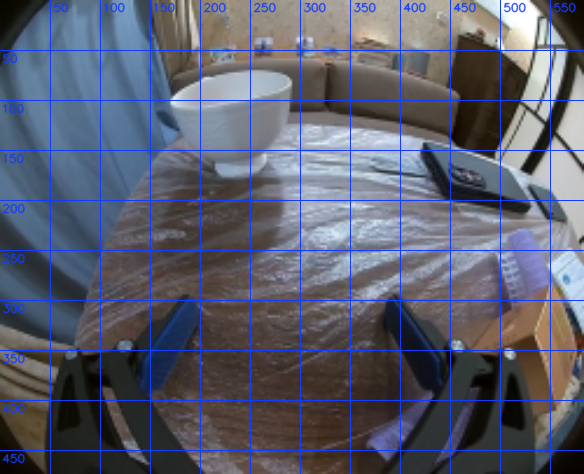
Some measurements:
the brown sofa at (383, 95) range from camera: 1.07 m
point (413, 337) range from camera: 0.08 m
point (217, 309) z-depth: 0.11 m
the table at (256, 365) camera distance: 0.10 m
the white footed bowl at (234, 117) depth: 0.11 m
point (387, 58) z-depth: 1.02 m
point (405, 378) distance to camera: 0.09 m
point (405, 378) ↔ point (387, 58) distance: 1.67 m
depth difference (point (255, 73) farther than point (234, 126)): 0.03 m
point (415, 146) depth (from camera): 0.21 m
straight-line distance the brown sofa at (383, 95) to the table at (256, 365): 1.45 m
